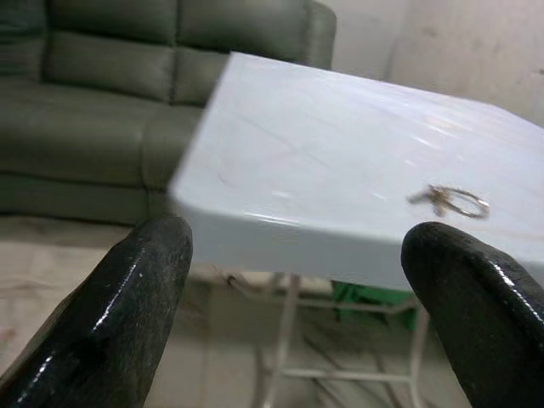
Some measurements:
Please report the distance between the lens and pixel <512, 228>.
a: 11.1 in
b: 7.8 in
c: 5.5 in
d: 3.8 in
a: 11.1 in
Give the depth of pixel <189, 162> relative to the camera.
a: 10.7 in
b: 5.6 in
a: 10.7 in
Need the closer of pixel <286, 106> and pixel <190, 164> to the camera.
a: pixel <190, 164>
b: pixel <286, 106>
a: pixel <190, 164>
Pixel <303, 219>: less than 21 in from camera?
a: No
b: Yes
b: Yes
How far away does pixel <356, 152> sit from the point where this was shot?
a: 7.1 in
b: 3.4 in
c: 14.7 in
c: 14.7 in
